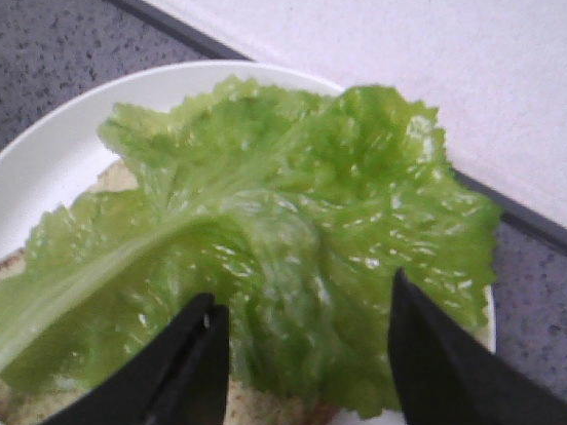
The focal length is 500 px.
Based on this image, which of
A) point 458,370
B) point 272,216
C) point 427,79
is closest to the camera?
point 458,370

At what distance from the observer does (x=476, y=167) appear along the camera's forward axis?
0.194 metres

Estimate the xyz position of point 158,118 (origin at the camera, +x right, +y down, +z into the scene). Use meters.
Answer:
(-0.044, -0.033, 0.179)

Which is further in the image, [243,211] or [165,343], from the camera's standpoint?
[243,211]

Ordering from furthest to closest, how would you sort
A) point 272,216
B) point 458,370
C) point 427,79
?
point 427,79, point 272,216, point 458,370

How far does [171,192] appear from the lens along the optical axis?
15.6cm

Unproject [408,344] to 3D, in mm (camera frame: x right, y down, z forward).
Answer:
(25, 26, 100)

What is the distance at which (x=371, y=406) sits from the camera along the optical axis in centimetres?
14.3

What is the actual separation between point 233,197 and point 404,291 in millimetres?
61

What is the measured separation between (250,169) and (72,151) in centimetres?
8.3

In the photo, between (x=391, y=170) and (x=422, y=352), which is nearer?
(x=422, y=352)

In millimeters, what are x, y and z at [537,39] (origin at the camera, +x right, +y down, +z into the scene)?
(112, -76, 218)

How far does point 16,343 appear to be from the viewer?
0.401 ft

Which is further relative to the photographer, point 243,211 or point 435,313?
point 243,211

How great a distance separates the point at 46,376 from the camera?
149mm

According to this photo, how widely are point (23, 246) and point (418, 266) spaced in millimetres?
141

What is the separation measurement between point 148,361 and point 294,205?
0.237ft

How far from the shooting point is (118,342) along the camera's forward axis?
15.0 centimetres

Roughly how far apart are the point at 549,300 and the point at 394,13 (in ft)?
0.455

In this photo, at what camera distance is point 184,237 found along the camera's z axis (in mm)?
149

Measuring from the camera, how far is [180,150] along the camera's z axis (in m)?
0.170

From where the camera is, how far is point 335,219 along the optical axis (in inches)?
5.82

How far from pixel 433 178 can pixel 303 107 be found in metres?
0.052
